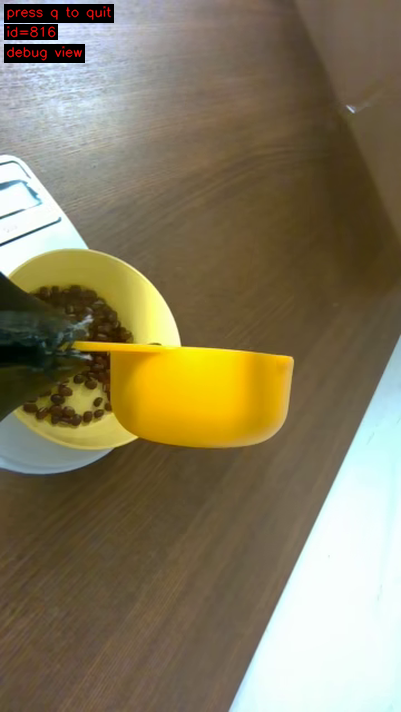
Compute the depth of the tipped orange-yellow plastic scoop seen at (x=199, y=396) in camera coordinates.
101 millimeters
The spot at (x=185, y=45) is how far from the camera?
454 millimeters
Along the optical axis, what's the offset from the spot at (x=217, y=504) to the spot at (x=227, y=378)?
-253 millimeters
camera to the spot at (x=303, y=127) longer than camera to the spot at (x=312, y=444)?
yes
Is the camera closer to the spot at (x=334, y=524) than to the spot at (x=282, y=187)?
yes
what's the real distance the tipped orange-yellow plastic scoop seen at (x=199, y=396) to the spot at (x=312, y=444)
413 millimeters
